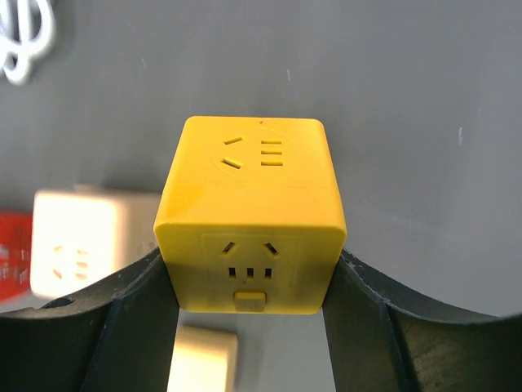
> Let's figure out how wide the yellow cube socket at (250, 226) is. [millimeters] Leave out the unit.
56
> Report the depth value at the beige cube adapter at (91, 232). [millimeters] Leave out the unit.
168
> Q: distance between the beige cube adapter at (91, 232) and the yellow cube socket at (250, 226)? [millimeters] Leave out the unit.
115
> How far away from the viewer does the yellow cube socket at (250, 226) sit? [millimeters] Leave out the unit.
92
